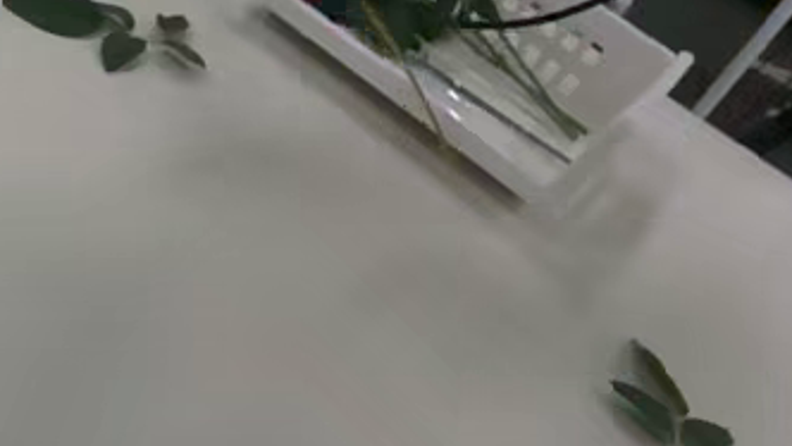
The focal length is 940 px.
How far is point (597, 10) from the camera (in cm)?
92.6
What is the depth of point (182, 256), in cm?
57.2
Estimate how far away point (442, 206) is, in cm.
73.9
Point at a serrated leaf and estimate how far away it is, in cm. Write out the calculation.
Position in the image: (650, 416)
Edges: (615, 382), (674, 435)
Size in the image = √((674 − 615)² + (435 − 382)²) = 79 px
True size ≈ 5.2 cm
Depth = focal length × true size / size in the image = 940 × 5.2 / 79 = 61.9 cm
